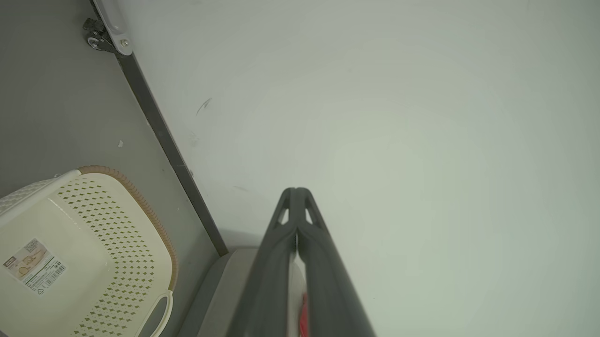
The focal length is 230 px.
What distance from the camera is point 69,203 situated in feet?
1.28

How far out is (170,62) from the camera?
522 mm

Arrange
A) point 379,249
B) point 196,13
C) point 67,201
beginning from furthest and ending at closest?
point 379,249
point 196,13
point 67,201

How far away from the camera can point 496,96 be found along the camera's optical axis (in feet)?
1.62

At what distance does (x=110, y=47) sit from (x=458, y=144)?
85.8cm

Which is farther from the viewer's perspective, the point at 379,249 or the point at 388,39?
the point at 379,249

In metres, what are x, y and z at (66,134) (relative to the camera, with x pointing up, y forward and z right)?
(0.056, 0.421, -0.455)

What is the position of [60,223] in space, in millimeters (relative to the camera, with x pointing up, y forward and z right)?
(-110, 390, -435)

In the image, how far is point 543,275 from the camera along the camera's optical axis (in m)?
0.74

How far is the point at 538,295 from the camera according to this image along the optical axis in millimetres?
793

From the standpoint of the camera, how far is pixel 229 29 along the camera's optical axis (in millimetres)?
476

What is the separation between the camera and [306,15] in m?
0.45

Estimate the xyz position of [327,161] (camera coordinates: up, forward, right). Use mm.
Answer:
(4, 638, 76)

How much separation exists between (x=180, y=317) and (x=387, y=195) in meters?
0.68

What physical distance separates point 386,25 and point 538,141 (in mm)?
462

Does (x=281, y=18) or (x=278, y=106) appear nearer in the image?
(x=281, y=18)

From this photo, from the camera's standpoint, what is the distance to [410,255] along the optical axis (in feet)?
2.57

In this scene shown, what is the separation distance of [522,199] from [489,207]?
0.274 feet

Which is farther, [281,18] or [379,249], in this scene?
[379,249]

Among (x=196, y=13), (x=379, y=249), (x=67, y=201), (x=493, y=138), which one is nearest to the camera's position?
(x=67, y=201)

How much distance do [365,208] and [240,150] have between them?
1.373 ft

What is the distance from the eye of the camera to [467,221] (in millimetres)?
688

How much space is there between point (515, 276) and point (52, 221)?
1.31 meters
